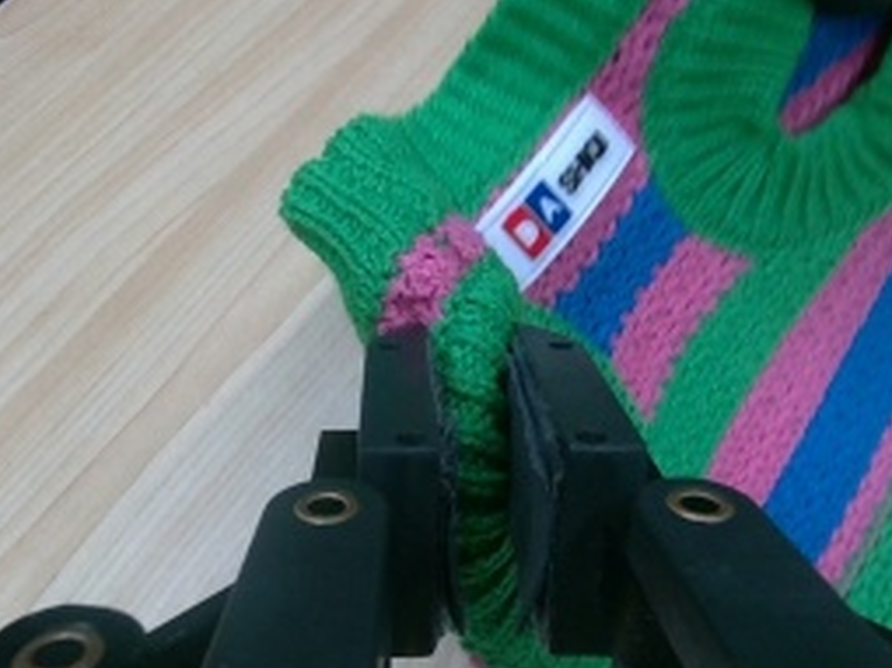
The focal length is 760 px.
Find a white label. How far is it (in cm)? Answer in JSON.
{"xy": [533, 222], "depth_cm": 12.7}
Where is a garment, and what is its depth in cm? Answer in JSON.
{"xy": [701, 176], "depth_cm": 14.4}
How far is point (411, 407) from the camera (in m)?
0.084
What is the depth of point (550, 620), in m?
0.080
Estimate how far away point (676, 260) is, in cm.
14.5
